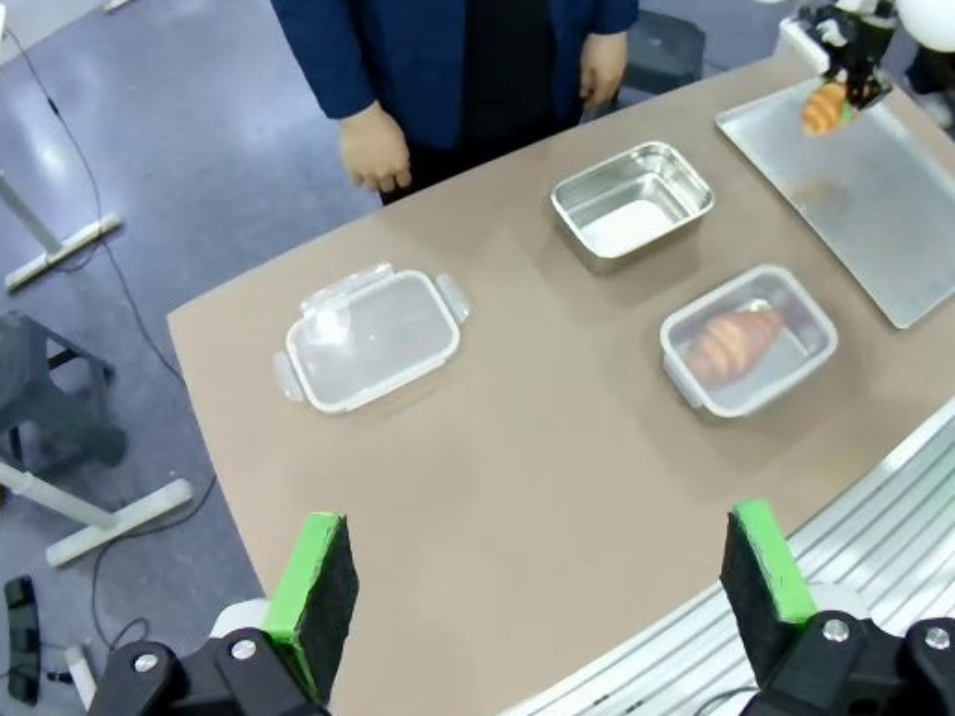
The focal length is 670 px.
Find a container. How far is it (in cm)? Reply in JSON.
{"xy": [644, 197], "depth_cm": 87.2}
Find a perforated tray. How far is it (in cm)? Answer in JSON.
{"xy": [876, 197], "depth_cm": 89.1}
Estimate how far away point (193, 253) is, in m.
1.846
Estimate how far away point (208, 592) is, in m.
1.446
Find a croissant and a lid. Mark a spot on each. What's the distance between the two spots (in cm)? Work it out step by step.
Croissant: at (731, 345), depth: about 76.3 cm
Lid: at (377, 329), depth: about 76.2 cm
Offset in the image plane: about 41.1 cm
Depth offset = 76.3 - 76.2 = 0.1 cm
Total distance = sqrt(offset in the image plane^2 + depth offset^2) = sqrt(41.1^2 + 0.1^2) = 41.1 cm
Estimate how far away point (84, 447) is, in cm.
144.2
